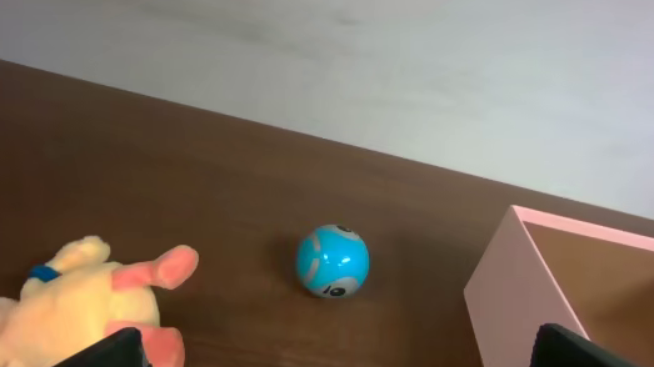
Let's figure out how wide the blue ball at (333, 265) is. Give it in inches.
~2.2 in

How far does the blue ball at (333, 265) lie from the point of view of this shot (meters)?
~0.310 m

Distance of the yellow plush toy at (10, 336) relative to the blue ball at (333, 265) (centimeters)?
~19.7 cm

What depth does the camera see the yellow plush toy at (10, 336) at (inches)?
~8.5 in

